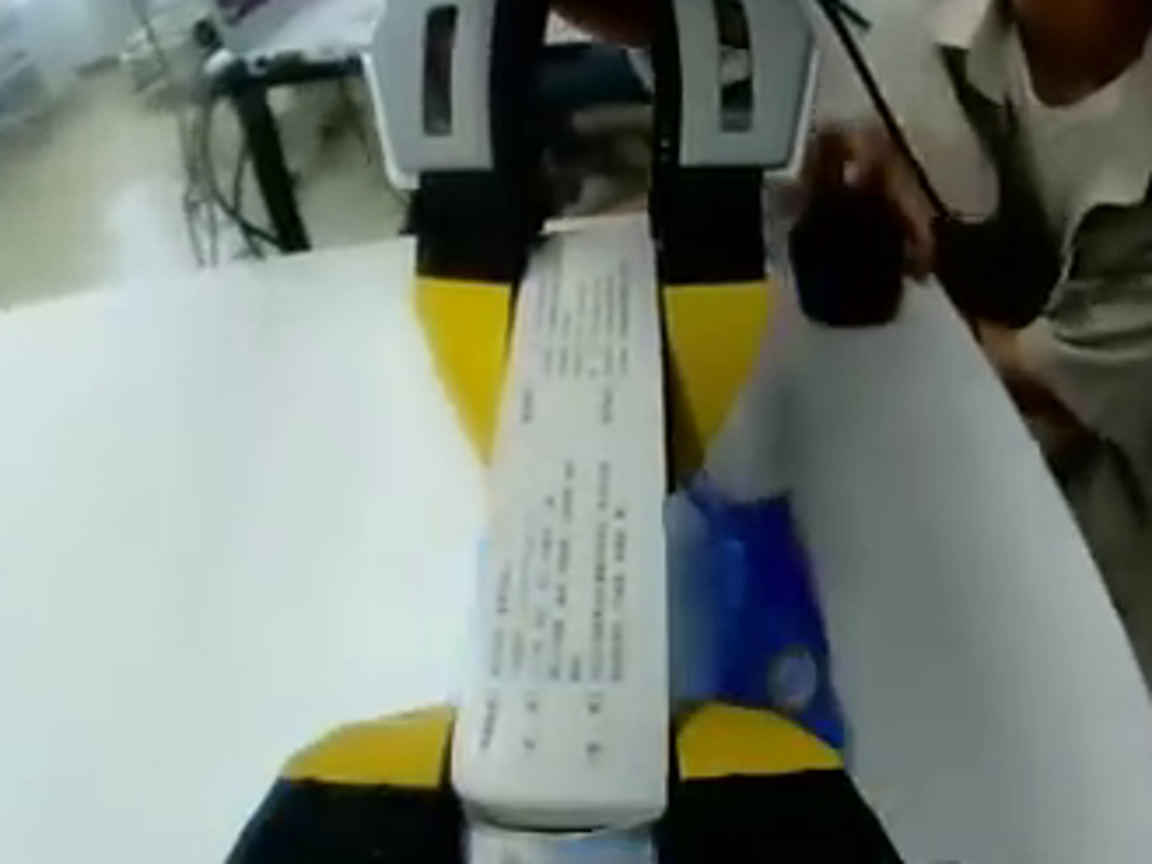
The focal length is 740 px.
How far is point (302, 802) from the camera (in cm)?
7.5
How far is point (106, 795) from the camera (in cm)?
20.3
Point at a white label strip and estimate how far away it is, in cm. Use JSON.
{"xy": [561, 718], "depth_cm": 8.8}
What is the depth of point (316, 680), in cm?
24.0
